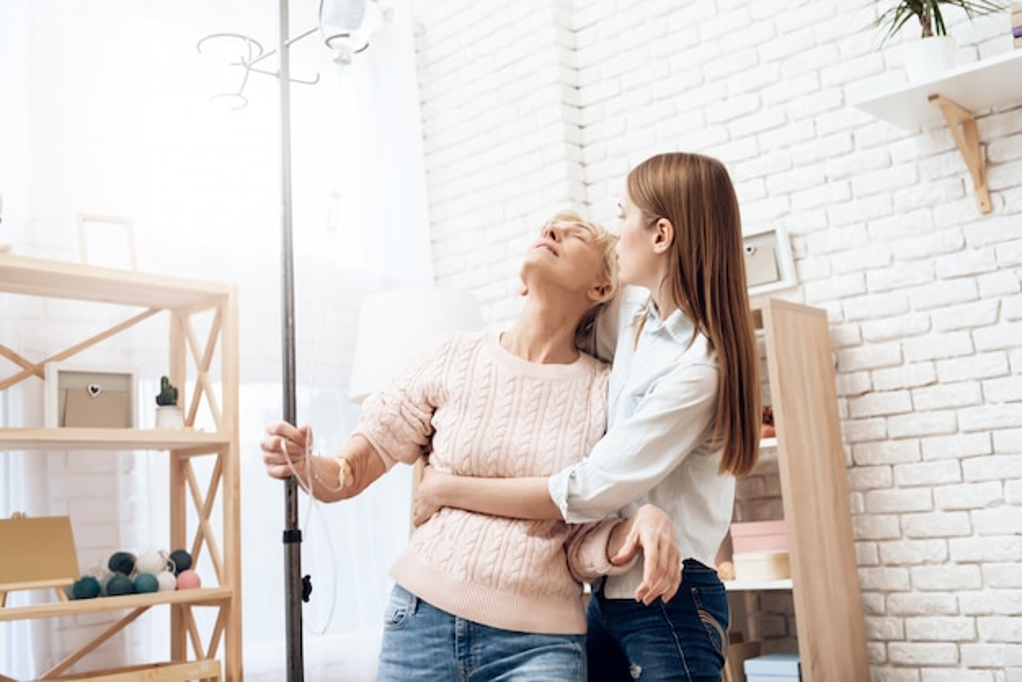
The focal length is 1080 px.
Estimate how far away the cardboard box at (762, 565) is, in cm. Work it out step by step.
Edges: (734, 568), (790, 564)
Physical size ≈ 14.9 cm
Size in pixels = √((790 − 734)² + (568 − 564)²) = 56 px
Depth = focal length × physical size / size in pixels = 1080 × 14.9 / 56 = 287.4 cm
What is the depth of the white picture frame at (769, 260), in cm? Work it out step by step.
Edges: (763, 228), (772, 291)
Physical size ≈ 19.1 cm
Size in pixels = √((772 − 763)² + (291 − 228)²) = 64 px
Depth = focal length × physical size / size in pixels = 1080 × 19.1 / 64 = 322.3 cm
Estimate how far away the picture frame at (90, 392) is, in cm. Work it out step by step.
Edges: (44, 395), (136, 395)
Physical size ≈ 22.5 cm
Size in pixels = 136 − 44 = 92 px
Depth = focal length × physical size / size in pixels = 1080 × 22.5 / 92 = 264.1 cm
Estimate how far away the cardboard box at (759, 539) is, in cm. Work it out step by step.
Edges: (731, 538), (787, 534)
Physical size ≈ 15.0 cm
Size in pixels = √((787 − 731)² + (538 − 534)²) = 56 px
Depth = focal length × physical size / size in pixels = 1080 × 15.0 / 56 = 289.3 cm
